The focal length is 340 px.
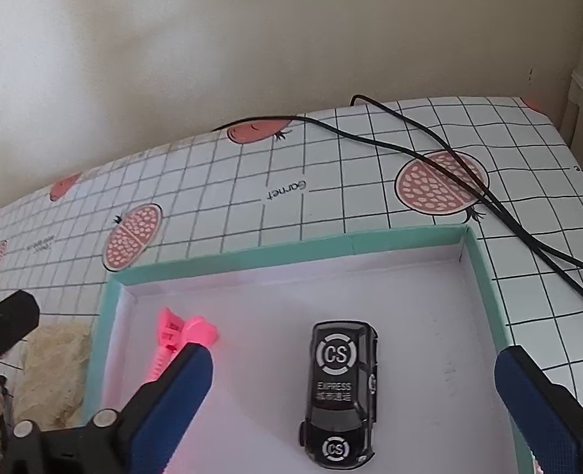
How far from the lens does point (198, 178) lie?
0.288 metres

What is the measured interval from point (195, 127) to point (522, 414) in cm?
41.0

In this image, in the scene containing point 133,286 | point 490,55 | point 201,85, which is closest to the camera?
point 133,286

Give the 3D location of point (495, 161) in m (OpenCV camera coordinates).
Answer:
(0.147, -0.057, 0.214)

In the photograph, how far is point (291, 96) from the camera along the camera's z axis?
0.350 m

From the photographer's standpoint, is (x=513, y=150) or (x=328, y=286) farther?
(x=513, y=150)

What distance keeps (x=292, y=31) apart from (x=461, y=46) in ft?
0.558

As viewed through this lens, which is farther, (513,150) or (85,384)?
(513,150)

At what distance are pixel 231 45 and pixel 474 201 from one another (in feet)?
0.902

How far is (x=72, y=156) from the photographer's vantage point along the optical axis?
0.427m

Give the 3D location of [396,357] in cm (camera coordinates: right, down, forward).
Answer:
(5.1, 6.0, 15.7)

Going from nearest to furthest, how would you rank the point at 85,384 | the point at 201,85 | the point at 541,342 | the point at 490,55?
the point at 541,342 < the point at 85,384 < the point at 490,55 < the point at 201,85

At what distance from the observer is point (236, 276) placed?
203mm

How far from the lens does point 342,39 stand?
0.293 metres

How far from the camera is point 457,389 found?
0.138 meters

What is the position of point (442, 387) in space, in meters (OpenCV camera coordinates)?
(0.070, 0.073, 0.141)

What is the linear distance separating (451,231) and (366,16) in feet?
0.763

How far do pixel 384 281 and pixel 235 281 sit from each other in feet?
0.289

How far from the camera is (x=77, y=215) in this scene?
321 mm

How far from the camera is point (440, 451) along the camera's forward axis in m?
0.123

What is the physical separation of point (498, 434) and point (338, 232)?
151mm

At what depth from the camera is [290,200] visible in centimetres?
24.2

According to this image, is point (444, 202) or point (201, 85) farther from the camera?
point (201, 85)
